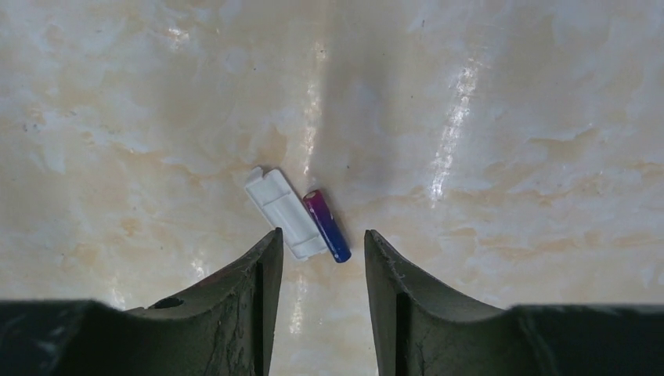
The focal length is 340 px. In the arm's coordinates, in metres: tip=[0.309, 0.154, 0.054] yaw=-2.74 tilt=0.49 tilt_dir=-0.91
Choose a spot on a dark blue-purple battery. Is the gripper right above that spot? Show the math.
Dark blue-purple battery: pixel (314, 201)
Spot straight below the gripper: (334, 200)
Error right in the picture ~ -0.010 m
Error up in the picture ~ 0.002 m
Picture right, in the arm's axes = (cos(yaw), sin(yaw)) = (cos(-2.74), sin(-2.74)) = (-0.920, -0.391)
Picture up, in the arm's axes = (-sin(yaw), cos(yaw)) = (0.391, -0.920)
Move = error right * picture right + error up * picture up = -0.010 * (-0.920, -0.391) + 0.002 * (0.391, -0.920) = (0.010, 0.002) m
Target = tip + move = (0.309, 0.154) + (0.010, 0.002) = (0.319, 0.156) m
Length of the move = sqrt(0.010**2 + 0.002**2) = 0.010 m
Lined up (within 0.02 m)? 0.010 < 0.02, so yes
